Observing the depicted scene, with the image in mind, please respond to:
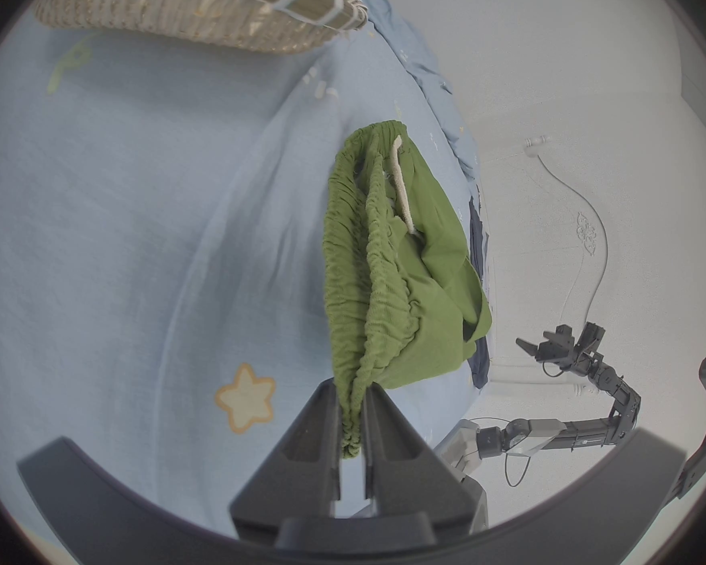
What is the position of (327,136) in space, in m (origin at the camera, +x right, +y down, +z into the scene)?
(-0.022, -0.125, 0.155)

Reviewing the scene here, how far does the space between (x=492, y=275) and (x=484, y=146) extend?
0.95 m

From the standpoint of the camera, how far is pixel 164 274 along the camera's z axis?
0.07 m

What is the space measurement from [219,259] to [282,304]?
4.4 cm

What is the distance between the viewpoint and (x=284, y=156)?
0.12 meters

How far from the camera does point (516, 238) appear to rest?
2.923 feet

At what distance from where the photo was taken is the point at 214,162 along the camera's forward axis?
0.289 ft

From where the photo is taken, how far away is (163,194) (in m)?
0.07

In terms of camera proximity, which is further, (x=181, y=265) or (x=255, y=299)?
(x=255, y=299)

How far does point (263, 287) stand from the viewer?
0.365 ft

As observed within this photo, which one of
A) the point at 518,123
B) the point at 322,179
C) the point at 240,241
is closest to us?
the point at 240,241

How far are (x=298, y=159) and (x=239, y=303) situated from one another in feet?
0.35

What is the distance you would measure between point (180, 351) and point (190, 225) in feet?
0.19

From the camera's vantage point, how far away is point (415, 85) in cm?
43.8

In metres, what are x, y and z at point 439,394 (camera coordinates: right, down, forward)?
(0.150, 0.195, 0.324)

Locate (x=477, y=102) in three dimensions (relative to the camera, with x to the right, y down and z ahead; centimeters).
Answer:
(98.6, -139.4, 114.2)

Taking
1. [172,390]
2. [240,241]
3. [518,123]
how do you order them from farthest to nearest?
[518,123] > [240,241] > [172,390]

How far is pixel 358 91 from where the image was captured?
0.20m

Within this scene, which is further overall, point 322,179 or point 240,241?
point 322,179

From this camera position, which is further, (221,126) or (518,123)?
(518,123)

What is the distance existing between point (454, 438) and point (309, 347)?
512 mm

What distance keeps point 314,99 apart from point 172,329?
0.654ft

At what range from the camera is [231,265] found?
3.84 inches
